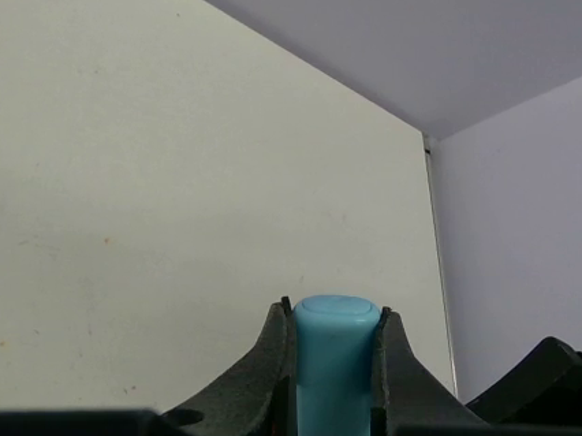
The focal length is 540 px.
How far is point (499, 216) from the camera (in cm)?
83.2
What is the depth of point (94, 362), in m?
0.40
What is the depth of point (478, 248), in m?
0.85
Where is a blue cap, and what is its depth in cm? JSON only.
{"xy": [335, 323], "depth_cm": 12.6}
